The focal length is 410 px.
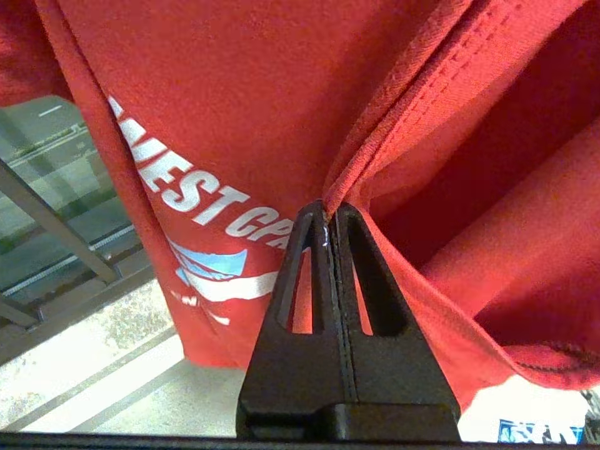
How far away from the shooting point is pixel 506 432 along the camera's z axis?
49.2cm

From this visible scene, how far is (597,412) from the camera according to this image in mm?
509

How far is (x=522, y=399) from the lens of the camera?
0.505 meters

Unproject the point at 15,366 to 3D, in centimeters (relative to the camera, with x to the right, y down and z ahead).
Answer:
(-43.2, 21.5, 59.8)

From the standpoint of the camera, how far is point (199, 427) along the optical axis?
0.805m

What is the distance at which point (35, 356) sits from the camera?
1.982ft

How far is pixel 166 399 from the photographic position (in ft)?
2.731

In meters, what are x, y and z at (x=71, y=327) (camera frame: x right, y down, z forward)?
(-0.359, 0.162, 0.623)

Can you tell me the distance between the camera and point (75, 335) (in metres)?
0.619

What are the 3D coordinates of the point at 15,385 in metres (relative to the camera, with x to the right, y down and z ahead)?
(-0.427, 0.241, 0.589)

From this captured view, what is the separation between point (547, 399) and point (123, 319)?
0.604 metres

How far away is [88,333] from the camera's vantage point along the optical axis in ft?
2.040

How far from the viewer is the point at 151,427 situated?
0.800m
